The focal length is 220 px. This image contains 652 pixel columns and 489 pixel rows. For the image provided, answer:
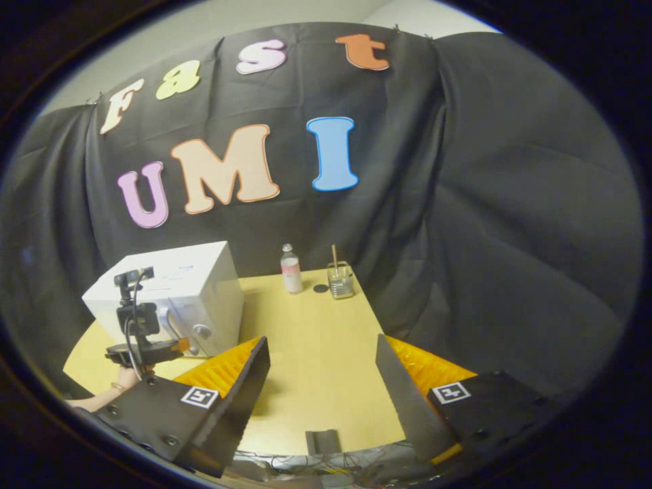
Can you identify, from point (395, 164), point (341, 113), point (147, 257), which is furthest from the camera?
point (395, 164)

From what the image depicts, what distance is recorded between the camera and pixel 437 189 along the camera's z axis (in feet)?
2.511

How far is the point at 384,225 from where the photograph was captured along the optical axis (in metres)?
0.832

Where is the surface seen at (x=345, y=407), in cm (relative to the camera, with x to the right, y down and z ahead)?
(4.4, 37.7, 32.4)

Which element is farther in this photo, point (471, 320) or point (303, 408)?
point (471, 320)

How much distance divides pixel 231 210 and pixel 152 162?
1.386 feet

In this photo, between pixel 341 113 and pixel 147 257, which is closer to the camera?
pixel 147 257

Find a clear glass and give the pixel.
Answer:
[340, 280]

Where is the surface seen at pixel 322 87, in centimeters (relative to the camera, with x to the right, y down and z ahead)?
(-0.6, -61.1, 55.6)

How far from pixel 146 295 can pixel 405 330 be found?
3.937ft

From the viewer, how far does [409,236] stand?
2.887 ft

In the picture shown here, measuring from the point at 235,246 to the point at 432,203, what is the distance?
80.2 centimetres

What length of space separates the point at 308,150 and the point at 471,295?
813mm

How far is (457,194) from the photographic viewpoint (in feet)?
2.182

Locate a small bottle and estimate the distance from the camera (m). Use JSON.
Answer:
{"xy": [291, 269], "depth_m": 0.717}

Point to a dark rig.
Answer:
(141, 342)

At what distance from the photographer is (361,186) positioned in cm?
74.8

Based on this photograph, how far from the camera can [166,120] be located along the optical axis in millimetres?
513

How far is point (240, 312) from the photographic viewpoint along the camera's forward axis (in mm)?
622

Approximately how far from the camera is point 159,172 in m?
0.601
